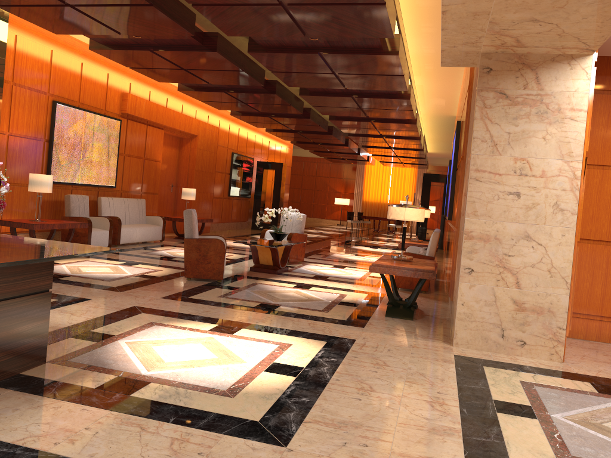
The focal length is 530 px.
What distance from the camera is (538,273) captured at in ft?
15.5

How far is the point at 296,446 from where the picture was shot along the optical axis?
2.65 meters

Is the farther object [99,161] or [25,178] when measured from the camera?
[99,161]

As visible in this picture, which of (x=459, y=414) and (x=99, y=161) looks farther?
(x=99, y=161)

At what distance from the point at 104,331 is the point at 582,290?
4811mm

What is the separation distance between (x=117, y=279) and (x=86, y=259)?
1811 millimetres

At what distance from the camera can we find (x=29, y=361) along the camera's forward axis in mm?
3367

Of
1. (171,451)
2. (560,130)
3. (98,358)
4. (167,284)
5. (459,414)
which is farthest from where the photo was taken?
(167,284)

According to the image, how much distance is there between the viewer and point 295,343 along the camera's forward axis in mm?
4536

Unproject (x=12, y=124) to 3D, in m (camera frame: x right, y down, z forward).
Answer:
(-4.69, -1.33, 8.46)

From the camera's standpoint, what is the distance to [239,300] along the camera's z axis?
20.3ft

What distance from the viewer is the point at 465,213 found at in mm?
4959

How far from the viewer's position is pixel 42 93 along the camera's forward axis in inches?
356

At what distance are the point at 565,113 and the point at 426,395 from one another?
2.83m

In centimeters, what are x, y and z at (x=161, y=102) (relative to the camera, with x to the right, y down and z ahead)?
(-347, -256, 1279)

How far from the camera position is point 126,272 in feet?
24.4

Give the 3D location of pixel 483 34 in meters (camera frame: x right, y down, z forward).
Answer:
(1.48, -1.44, 4.38)

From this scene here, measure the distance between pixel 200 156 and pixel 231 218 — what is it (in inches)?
139

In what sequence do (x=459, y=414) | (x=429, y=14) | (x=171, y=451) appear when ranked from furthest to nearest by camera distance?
(x=429, y=14) → (x=459, y=414) → (x=171, y=451)

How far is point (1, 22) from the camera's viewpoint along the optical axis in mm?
8008

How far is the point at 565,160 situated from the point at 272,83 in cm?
689

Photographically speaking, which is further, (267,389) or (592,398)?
(592,398)

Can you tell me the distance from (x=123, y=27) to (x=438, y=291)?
591cm
